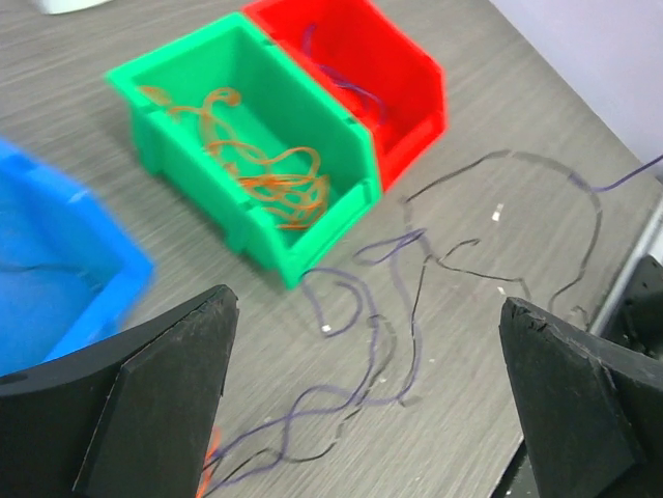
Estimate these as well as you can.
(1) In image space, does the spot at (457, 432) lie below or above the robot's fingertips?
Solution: The spot at (457, 432) appears below the robot's fingertips in the shot.
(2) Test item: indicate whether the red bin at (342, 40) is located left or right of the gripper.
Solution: Left, as far as I can tell.
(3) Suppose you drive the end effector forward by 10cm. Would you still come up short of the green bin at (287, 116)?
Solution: Yes
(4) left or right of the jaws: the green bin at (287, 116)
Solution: Easy: left.
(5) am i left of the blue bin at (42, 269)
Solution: No
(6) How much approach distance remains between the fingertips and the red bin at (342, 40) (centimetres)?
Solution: 36.9cm more.
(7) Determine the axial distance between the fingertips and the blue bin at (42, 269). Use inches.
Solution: 3.9in more.
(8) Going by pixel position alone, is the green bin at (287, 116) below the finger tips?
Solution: No.
